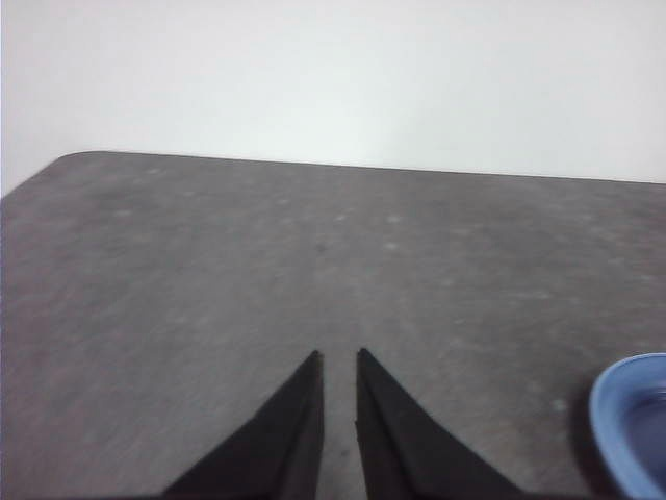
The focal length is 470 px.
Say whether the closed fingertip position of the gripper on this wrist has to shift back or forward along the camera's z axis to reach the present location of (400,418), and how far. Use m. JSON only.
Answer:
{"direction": "back", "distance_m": 0.037}

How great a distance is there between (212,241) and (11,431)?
9.85 inches

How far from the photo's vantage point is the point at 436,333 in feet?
1.23

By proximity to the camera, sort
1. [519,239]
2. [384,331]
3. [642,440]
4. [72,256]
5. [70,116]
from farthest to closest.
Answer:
[70,116]
[519,239]
[72,256]
[384,331]
[642,440]

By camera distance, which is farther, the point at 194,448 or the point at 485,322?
the point at 485,322

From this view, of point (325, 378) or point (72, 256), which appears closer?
point (325, 378)

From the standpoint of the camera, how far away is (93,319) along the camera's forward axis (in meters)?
0.35

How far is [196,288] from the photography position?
402 mm

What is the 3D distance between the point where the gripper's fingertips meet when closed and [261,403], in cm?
18.9

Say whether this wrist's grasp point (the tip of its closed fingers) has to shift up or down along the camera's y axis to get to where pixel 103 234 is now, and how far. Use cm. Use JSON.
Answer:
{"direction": "up", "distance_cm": 4.5}

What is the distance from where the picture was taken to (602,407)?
28.4cm

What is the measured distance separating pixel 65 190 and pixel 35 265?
0.18 m

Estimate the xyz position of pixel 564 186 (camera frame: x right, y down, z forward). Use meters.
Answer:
(0.352, -0.100, 0.748)

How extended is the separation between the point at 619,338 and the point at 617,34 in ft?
1.70

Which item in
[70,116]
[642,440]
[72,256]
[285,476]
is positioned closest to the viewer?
[285,476]

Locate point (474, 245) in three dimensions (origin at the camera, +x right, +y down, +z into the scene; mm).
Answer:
(149, -6, 529)

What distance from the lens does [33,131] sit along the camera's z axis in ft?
2.19

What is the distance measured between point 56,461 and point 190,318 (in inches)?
5.35

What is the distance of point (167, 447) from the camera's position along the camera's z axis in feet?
0.85

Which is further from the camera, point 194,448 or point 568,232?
point 568,232

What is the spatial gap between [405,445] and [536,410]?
0.27 m

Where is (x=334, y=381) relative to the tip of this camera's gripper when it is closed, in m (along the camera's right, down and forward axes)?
(-0.005, 0.058, 0.193)

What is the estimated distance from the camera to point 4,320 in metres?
0.34

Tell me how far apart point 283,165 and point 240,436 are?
65.8 centimetres

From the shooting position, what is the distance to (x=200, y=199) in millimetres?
572

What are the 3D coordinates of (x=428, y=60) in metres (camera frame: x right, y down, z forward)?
(0.125, -0.273, 0.682)

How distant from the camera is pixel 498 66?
27.36 inches
